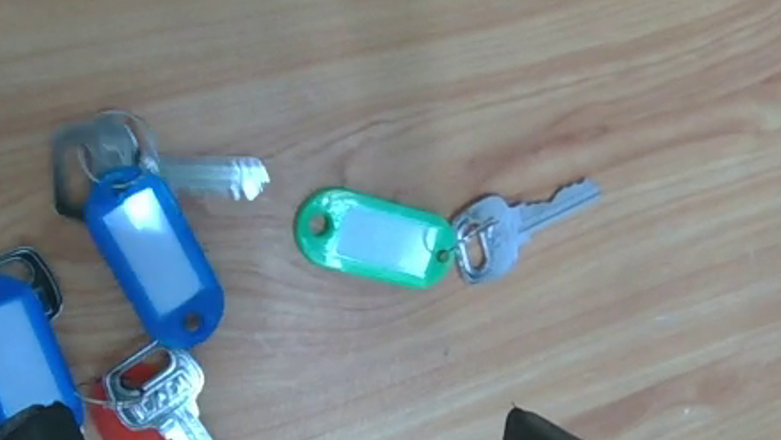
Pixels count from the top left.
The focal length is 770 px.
### After applying np.flipud to the image, which would appear higher, the green-tagged key at x=370, y=238 or the blue-tagged key at x=4, y=306?
the blue-tagged key

### Reading the image line by line, starting at the top like a page of text, which of the blue-tagged key at x=4, y=306 or the blue key at x=134, y=217 comes later?
the blue-tagged key

### Suppose the frame gets spun around a half turn. Would the blue-tagged key at x=4, y=306 then be to the left or right of the blue key at x=134, y=217?
right

### To keep the blue key at x=134, y=217 from colliding with the green-tagged key at x=370, y=238, which sideways direction in the image should it not be moved, left or right?
right

### Sweeping the blue-tagged key at x=4, y=306 farther from the green-tagged key at x=370, y=238: fingers go on which side of the blue-tagged key at x=4, y=306, left or right, in the camera view?
right

